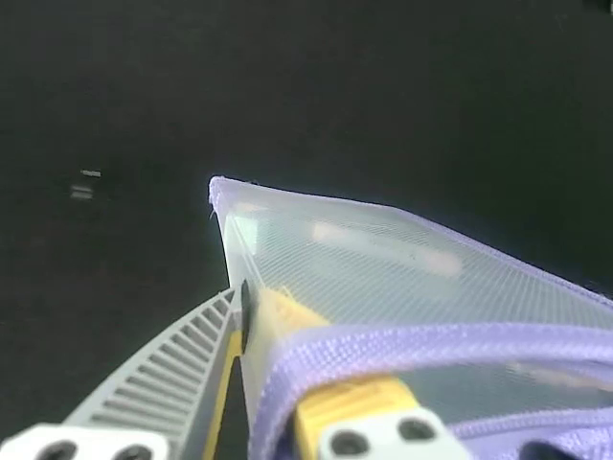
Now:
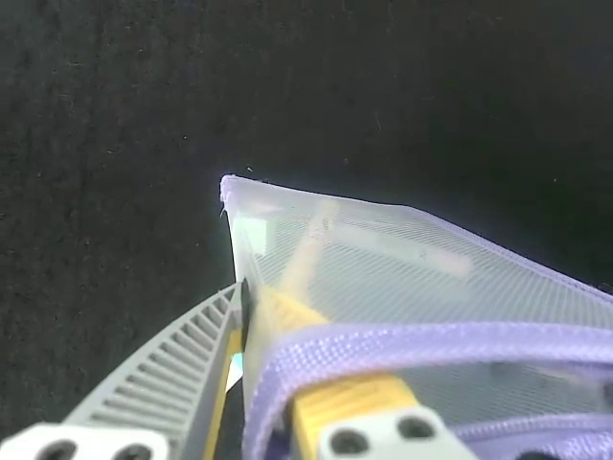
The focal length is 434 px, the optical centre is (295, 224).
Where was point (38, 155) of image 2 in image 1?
[188, 166]
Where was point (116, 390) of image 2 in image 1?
on the gripper
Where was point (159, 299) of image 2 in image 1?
hidden
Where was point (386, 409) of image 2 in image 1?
on the gripper
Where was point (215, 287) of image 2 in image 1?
hidden
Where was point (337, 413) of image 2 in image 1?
on the gripper
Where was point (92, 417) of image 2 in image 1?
on the gripper
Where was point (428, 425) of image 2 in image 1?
on the gripper
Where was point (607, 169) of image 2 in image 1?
out of view
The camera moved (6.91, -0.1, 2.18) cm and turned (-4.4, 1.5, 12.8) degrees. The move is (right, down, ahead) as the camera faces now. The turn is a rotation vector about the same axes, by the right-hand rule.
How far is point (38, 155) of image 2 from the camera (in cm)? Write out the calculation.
Same point in image 1: (188, 166)
Lens distortion: small
With the camera's turn undone = (188, 166) rotated by (4.4, -1.5, -12.8) degrees = (161, 158)
Parallax in x = 161 - 38 = 123 px
Pixels from centre = 161 - 295 = -134 px
Depth = (focal length · move right - pixels from centre · move ahead) / parallax = (434 · 6.91 - (-134) · 2.18) / 123 = (2998.94 - (-292.12)) / 123 = 3291.06 / 123 = 26.8 cm
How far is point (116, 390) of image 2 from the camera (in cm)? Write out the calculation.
Same point in image 1: it moves with the camera, so can't triangulate
Estimated depth ≈ 8.9 cm
